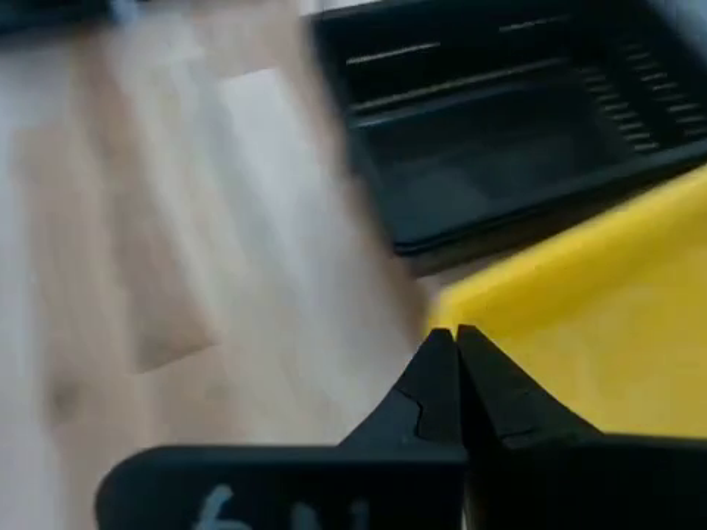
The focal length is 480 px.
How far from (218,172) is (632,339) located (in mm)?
250

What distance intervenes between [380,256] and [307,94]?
0.138m

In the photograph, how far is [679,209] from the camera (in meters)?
0.153

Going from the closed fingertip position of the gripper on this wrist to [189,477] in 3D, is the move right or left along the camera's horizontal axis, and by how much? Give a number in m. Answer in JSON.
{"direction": "left", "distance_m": 0.034}

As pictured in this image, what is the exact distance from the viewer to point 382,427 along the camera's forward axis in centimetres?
6.1

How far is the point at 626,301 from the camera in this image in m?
0.183

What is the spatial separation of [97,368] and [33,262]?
8.0cm

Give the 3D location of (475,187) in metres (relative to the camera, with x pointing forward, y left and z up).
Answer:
(0.237, -0.062, 0.039)

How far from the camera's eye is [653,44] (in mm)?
202

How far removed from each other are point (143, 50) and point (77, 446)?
27.4 cm

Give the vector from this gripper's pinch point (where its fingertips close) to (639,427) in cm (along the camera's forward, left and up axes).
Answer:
(6.2, -8.7, -4.3)

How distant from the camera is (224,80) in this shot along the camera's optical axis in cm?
34.5

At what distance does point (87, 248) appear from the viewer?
0.286 metres

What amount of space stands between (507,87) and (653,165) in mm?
116

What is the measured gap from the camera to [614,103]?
228 millimetres

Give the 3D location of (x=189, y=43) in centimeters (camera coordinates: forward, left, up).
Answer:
(36.4, 12.0, 16.4)

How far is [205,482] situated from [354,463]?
1.1cm

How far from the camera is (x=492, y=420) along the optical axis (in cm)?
6.5

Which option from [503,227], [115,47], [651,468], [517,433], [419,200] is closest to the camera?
[651,468]

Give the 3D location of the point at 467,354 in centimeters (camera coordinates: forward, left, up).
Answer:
(8.5, -2.1, -1.6)

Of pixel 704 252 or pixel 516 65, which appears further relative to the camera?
pixel 516 65

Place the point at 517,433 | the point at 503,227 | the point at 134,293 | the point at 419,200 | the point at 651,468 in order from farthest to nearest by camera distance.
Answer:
the point at 134,293, the point at 419,200, the point at 503,227, the point at 517,433, the point at 651,468

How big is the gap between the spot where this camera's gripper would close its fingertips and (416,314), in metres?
0.150

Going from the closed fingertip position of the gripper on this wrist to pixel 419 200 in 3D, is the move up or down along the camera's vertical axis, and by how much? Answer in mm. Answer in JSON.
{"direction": "up", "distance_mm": 51}

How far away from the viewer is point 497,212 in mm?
158

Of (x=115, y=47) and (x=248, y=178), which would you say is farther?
(x=115, y=47)

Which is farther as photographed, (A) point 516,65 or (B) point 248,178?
(B) point 248,178
